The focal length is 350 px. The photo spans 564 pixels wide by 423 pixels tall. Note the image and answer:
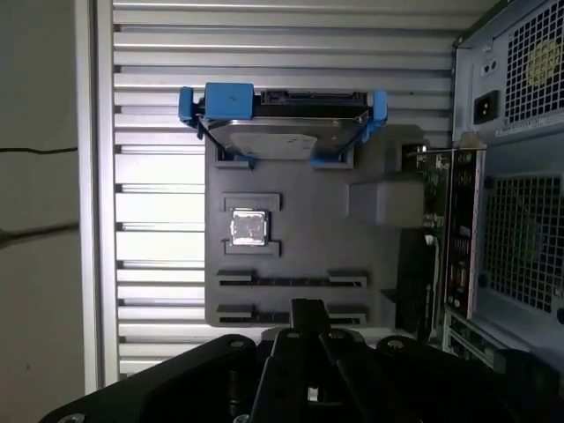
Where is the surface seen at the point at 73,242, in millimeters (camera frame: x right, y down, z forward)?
(-719, 93, 1188)

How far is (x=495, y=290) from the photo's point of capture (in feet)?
0.889

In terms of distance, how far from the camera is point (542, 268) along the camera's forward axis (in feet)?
0.742

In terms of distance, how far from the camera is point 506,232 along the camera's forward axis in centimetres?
26.4

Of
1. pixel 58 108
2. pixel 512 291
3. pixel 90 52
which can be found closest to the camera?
pixel 512 291

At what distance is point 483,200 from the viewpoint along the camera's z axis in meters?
0.291

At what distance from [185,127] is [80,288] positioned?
1.100 metres

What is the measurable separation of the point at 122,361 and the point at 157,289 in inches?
3.44

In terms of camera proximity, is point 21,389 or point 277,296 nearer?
point 277,296

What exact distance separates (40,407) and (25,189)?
78.6cm

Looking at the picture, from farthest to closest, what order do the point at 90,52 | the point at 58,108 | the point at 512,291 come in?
1. the point at 58,108
2. the point at 90,52
3. the point at 512,291

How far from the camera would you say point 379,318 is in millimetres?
354

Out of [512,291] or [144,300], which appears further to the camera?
[144,300]

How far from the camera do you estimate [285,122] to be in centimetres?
20.1

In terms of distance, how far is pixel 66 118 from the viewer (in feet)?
3.805

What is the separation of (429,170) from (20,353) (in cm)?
149.6

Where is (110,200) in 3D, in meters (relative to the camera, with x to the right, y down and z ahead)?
(-0.175, -0.015, 0.352)

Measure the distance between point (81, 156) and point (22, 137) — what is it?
1084 millimetres

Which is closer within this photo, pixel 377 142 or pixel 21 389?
pixel 377 142

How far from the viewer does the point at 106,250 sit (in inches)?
14.00

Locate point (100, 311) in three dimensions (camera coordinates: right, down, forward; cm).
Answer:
(-19.2, 10.1, 36.5)

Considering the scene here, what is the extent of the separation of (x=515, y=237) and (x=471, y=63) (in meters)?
0.182

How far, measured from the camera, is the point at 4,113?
3.810ft
